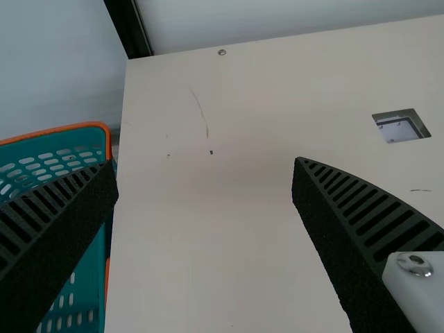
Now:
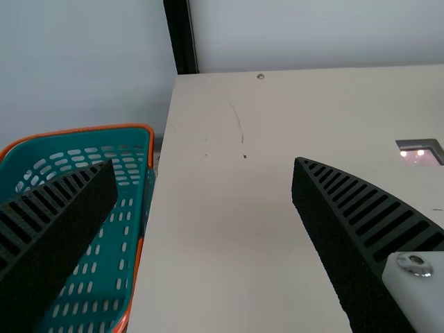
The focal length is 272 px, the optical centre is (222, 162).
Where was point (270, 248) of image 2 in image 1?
[246, 255]
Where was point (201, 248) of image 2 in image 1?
[172, 264]
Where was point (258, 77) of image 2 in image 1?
[219, 53]
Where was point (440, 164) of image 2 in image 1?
[419, 136]
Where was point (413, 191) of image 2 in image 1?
[391, 172]
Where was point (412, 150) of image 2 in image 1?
[389, 122]
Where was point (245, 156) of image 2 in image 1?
[211, 151]
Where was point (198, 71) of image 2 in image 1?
[151, 52]
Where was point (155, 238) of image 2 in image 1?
[121, 260]
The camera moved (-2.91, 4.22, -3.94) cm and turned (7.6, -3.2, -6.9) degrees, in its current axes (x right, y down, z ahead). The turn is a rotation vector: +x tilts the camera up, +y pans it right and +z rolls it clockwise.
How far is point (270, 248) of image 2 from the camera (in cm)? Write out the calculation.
In image 1: (246, 255)
Lens distortion: small
With the camera's turn undone = (246, 255) rotated by (-7.6, 3.2, 6.9) degrees = (249, 301)
Shift in y = 301 - 248 = 53 px
Pixels from centre = 301 - 162 = 139 px
Depth = (focal length * move down - pixels from centre * move ahead) / shift = (272 * 4.22 - 139 * (-3.94)) / 53 = (1147.84 - (-547.66)) / 53 = 1695.5 / 53 = 32.0 cm
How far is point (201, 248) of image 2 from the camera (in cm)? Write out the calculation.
In image 1: (172, 264)
Lens distortion: small
With the camera's turn undone = (172, 264) rotated by (-7.6, 3.2, 6.9) degrees = (170, 300)
Shift in y = 300 - 248 = 52 px
Pixels from centre = 300 - 162 = 138 px
Depth = (focal length * move down - pixels from centre * move ahead) / shift = (272 * 4.22 - 138 * (-3.94)) / 52 = (1147.84 - (-543.72)) / 52 = 1691.56 / 52 = 32.5 cm
